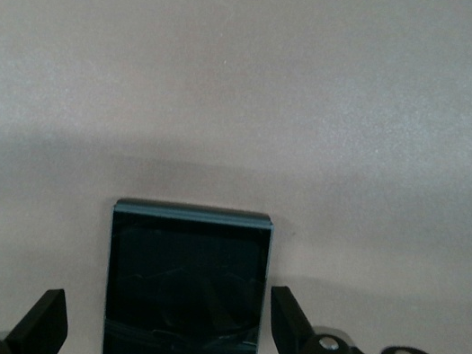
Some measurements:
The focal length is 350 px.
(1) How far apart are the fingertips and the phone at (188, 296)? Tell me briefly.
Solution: 12 mm, roughly.
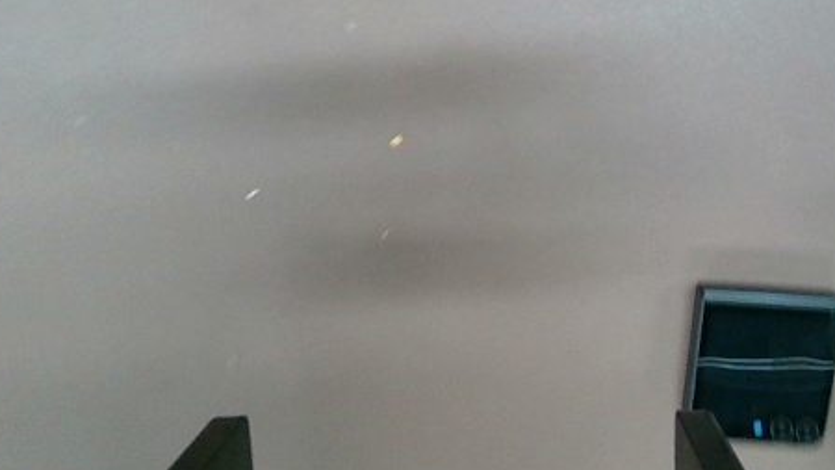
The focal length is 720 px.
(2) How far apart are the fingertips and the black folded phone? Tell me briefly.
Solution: 255 mm, roughly.
